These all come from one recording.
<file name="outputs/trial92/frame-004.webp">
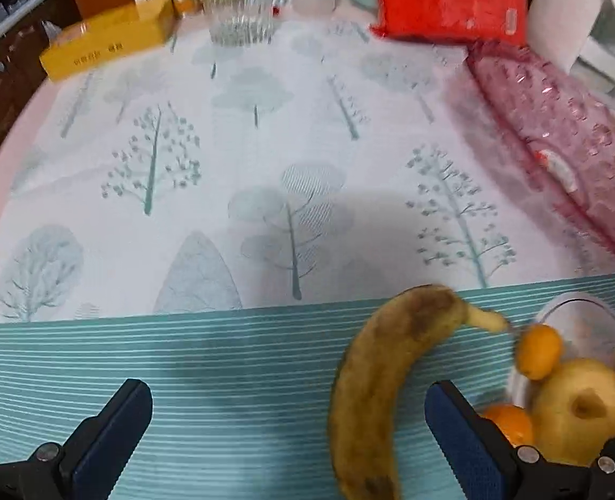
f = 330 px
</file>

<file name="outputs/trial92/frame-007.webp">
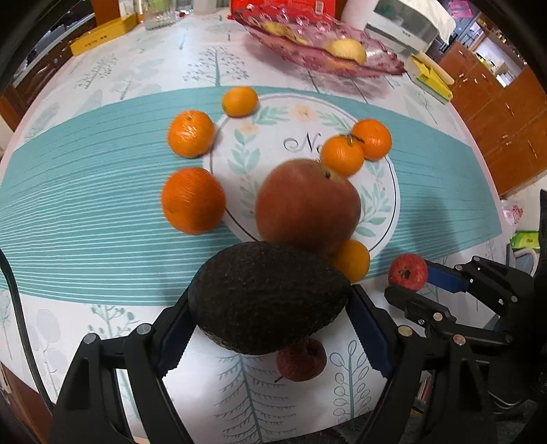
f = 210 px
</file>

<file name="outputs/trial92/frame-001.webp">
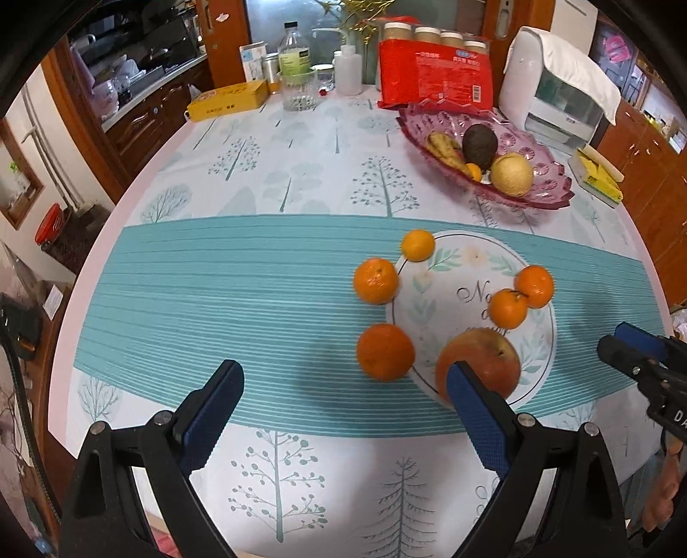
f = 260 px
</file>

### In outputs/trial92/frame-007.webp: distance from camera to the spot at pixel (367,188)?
7.6 inches.

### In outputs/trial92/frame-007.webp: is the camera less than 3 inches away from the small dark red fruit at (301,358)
No.

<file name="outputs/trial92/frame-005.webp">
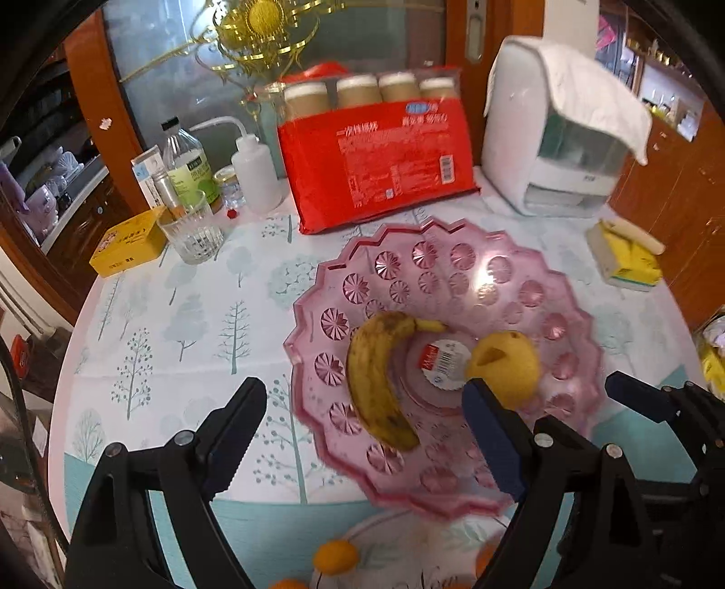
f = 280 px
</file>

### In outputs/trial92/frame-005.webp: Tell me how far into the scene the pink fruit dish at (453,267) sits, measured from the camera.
11.4 inches.

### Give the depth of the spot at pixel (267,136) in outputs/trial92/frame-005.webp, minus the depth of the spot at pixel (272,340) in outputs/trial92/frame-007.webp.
14.5 inches.

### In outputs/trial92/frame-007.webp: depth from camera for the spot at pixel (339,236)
4.8 inches.

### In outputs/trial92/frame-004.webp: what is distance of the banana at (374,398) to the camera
5.5 inches.

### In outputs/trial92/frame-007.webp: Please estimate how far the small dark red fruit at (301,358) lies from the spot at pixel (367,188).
6.5 inches.

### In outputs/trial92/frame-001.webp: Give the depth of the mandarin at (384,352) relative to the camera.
7.2 inches.

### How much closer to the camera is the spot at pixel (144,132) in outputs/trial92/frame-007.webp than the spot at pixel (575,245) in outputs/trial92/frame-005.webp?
7.4 inches.

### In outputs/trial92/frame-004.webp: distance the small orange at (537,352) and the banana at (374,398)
4.4 inches.

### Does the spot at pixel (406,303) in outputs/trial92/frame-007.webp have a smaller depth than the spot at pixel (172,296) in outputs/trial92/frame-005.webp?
Yes.

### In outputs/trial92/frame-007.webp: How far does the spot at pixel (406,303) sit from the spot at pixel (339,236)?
2.8 inches.

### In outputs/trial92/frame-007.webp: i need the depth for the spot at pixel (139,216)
5.7 inches.

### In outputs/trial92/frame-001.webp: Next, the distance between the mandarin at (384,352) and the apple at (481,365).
2.8 inches.

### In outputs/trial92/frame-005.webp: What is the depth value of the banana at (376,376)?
7.9 inches.

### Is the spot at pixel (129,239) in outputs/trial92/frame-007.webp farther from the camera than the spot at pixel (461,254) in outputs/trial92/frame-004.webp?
No.

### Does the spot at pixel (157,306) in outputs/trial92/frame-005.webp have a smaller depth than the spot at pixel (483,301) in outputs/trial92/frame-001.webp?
No.

